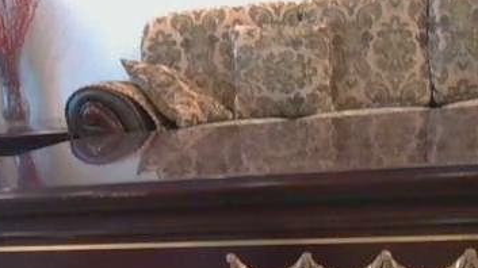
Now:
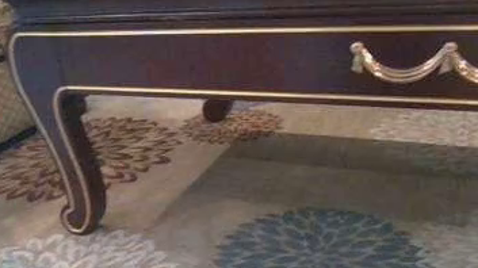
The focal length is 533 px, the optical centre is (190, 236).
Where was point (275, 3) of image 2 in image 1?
[156, 224]
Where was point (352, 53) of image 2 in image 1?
[228, 262]
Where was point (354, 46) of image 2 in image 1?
[228, 257]
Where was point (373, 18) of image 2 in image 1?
[240, 235]
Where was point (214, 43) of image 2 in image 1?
[105, 257]
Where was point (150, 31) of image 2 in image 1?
[45, 247]
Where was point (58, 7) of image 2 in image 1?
out of view
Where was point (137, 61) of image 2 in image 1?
out of view
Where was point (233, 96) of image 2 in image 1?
out of view
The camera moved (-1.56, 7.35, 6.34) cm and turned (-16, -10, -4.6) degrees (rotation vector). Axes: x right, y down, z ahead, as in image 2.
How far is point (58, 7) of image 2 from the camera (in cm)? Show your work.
In image 1: out of view, so can't triangulate
Estimated depth ≈ 85.2 cm
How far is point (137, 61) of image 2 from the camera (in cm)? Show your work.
In image 1: out of view, so can't triangulate
Estimated depth ≈ 84.6 cm
